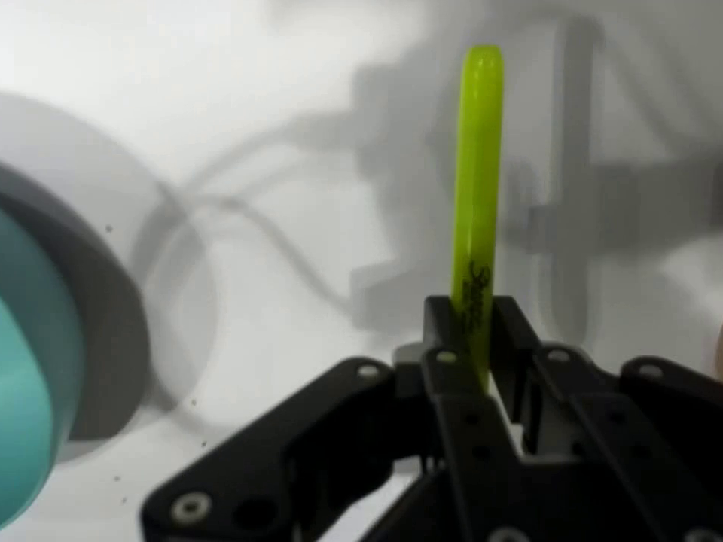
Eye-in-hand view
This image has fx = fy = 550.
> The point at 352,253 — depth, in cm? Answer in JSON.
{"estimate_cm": 23.9}
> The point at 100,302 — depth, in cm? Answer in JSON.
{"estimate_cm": 25.2}
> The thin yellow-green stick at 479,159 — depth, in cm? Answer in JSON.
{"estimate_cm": 14.8}
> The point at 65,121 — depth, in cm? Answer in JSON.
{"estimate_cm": 21.9}
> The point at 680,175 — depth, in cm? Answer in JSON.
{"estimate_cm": 22.1}
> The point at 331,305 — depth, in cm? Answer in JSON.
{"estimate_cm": 24.9}
